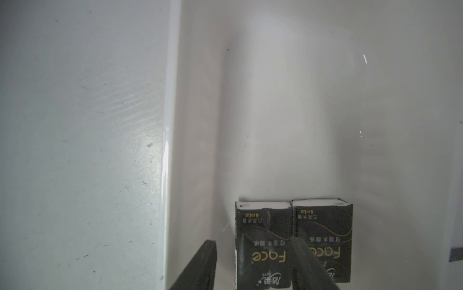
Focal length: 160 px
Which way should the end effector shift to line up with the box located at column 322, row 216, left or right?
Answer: Right.
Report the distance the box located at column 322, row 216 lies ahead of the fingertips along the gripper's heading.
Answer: ~35 millimeters.
